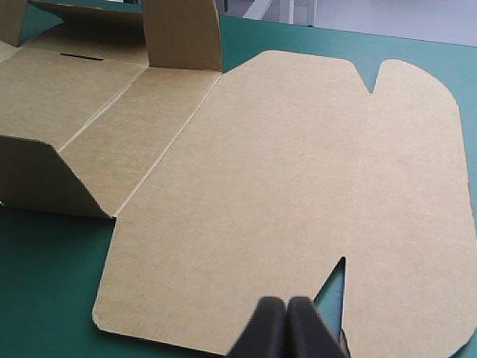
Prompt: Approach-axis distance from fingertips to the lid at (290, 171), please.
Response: 31.4cm.

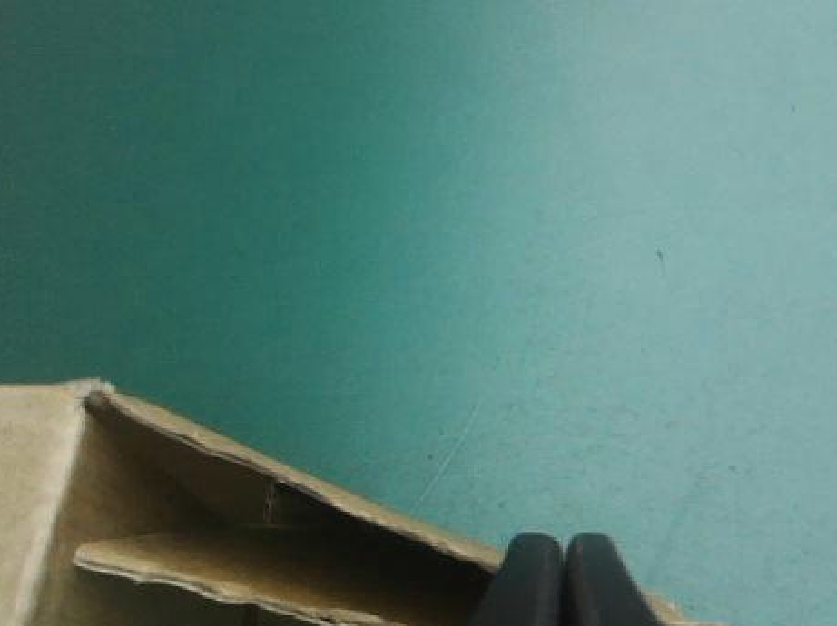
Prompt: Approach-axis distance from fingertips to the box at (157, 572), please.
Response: 0.6cm.

